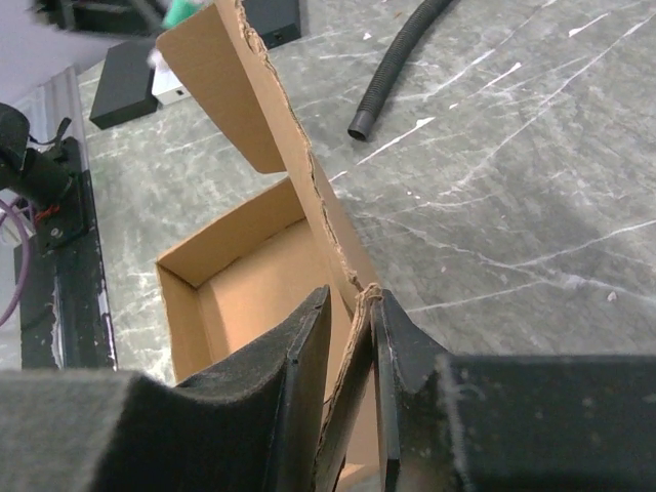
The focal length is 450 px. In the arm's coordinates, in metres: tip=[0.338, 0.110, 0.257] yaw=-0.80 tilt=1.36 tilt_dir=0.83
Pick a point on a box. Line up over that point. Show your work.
Box: at (280, 248)
Going straight down, the gripper lands at: (351, 299)
Gap right in the image ~ -0.164 m
Gap up in the image ~ 0.165 m
Image right, in the arm's axes = (cos(yaw), sin(yaw)) = (cos(-0.80), sin(-0.80)) = (0.697, -0.717)
Image up, in the arm's axes = (-sin(yaw), cos(yaw)) = (0.717, 0.697)
Move = gap right * image right + gap up * image up = -0.164 * (0.697, -0.717) + 0.165 * (0.717, 0.697) = (0.004, 0.233) m
Goal = tip + move = (0.338, 0.110) + (0.004, 0.233) = (0.342, 0.343) m
Distance to move = sqrt(0.004**2 + 0.233**2) = 0.233 m
Already lined up (within 0.02 m)? 0.233 >= 0.02, so no
